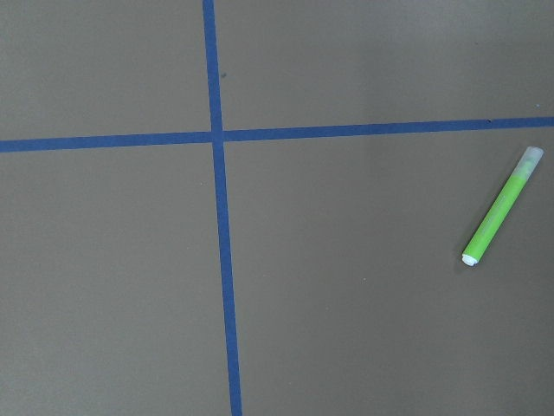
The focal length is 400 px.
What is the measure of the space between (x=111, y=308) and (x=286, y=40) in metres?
0.293

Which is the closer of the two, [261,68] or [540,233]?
[261,68]

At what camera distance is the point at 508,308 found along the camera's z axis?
1.322ft

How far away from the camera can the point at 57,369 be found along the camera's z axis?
35.3cm

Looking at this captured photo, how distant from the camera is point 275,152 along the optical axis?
14.76 inches

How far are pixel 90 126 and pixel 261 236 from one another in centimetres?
18.1

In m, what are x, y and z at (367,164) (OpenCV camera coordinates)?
(0.087, -0.044, 0.385)

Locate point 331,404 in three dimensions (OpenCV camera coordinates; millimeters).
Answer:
(52, 185, 382)

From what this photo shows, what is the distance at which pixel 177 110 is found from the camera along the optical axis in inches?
14.34

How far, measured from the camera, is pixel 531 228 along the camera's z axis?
405 millimetres

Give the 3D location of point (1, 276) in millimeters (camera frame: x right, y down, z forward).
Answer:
(-239, 58, 347)

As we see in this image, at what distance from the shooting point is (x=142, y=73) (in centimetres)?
36.0

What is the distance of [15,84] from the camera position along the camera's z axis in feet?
1.141

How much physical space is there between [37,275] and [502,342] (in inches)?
17.54

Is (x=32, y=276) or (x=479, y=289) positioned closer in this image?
(x=32, y=276)

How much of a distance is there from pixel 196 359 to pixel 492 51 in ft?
1.360

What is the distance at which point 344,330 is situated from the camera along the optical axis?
383mm

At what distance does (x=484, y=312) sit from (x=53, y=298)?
0.407 m

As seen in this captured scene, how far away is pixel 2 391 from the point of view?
348 mm

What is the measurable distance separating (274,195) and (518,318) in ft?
0.905

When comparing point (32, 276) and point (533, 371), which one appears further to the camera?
point (533, 371)
